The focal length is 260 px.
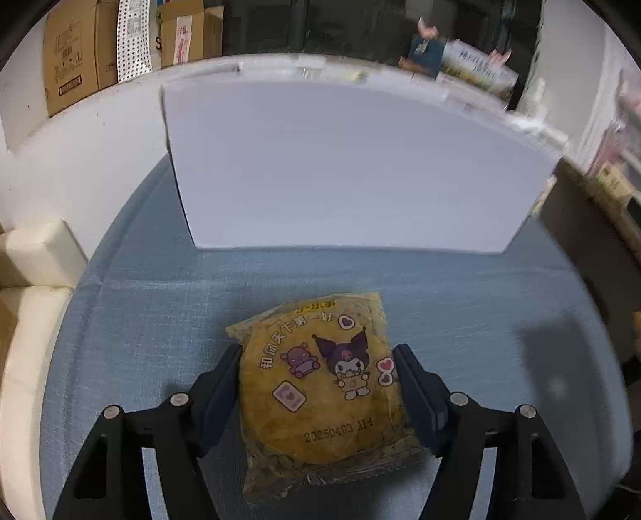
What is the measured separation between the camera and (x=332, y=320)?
0.373 ft

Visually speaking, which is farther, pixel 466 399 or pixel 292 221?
pixel 292 221

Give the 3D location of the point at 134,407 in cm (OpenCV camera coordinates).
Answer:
(-9.8, 7.4, 8.9)

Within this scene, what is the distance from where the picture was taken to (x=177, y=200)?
8.33 inches

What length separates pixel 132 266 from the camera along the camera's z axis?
0.153m

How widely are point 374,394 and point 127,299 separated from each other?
0.159 m

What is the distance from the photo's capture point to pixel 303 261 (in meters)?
0.172

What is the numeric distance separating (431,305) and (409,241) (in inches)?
2.16

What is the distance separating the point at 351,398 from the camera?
91 millimetres

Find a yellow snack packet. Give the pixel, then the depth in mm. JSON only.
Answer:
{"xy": [321, 392], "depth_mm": 92}

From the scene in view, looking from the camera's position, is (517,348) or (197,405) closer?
(197,405)

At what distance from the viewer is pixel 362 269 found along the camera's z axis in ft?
0.564

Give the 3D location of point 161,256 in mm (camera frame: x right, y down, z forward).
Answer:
(-116, -4, 161)

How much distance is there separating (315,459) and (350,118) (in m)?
0.156

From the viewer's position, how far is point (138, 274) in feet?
0.485

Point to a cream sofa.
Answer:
(30, 284)

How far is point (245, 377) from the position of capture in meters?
0.095

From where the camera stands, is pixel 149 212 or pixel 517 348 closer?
pixel 517 348

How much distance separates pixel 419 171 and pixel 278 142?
3.36 inches
